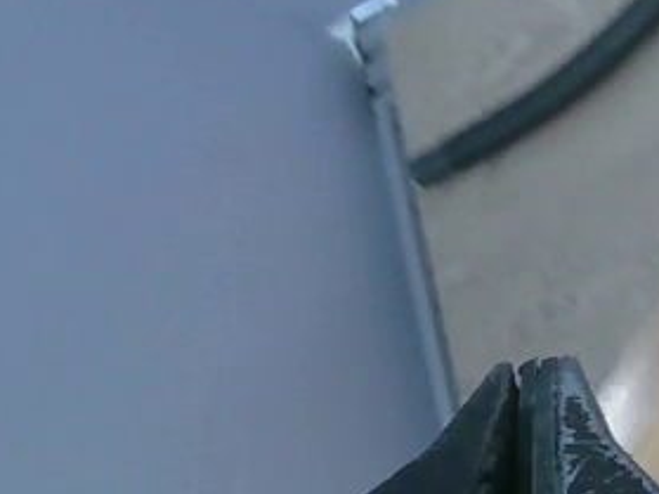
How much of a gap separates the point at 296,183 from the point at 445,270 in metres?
0.111

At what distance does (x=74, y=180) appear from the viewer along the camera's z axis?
0.542 m

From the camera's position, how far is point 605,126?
0.565 m

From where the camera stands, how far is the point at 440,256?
63.2 cm

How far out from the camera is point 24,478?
0.459 meters

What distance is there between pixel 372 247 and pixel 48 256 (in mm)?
235

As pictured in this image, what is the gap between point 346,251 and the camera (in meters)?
0.668

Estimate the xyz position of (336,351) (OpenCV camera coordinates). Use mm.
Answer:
(7, 61, 620)

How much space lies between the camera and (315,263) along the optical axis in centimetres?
64.1

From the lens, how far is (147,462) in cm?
50.3

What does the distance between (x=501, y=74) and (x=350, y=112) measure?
0.143 metres

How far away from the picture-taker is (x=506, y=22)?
24.94 inches

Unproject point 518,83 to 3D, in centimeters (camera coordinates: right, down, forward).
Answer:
(11.6, -10.0, 61.5)

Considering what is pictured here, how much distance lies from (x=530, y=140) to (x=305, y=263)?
0.506ft

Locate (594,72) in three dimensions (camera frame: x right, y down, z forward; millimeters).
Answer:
(148, -99, 555)

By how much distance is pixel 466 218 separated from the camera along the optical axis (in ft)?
2.045
